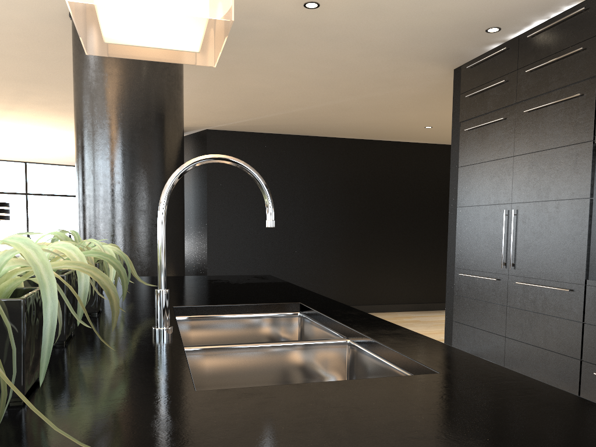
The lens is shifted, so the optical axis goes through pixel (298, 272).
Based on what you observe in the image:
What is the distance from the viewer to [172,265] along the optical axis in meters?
3.82

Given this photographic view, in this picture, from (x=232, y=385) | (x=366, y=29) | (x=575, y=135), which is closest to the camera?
(x=232, y=385)

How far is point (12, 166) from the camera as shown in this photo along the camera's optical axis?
11136 millimetres

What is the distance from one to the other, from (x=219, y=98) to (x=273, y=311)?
4.44 m

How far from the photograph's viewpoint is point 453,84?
16.4ft

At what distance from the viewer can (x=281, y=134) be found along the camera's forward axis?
7626mm

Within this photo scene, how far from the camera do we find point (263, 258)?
7.71 meters

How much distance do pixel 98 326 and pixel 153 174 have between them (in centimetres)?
251

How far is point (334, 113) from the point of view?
6252 mm

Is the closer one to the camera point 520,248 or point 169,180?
point 169,180

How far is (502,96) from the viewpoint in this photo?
3.86m

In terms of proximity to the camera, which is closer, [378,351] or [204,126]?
[378,351]

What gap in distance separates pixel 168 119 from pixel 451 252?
2627 millimetres

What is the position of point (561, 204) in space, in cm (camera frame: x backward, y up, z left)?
(-331, 44, -170)

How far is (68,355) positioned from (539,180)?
336cm

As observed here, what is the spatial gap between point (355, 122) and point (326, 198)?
4.73 ft

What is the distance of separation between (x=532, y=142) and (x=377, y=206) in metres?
4.60

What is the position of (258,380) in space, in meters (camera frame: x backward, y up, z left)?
(-1.26, -0.26, 0.10)

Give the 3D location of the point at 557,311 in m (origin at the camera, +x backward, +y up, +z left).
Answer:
(-3.36, -0.25, -1.70)

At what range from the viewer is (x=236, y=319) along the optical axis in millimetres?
1692

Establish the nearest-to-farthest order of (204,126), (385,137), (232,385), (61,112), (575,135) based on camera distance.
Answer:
(232,385)
(575,135)
(61,112)
(204,126)
(385,137)

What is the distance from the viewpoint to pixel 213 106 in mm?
5967

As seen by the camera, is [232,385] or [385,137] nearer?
[232,385]
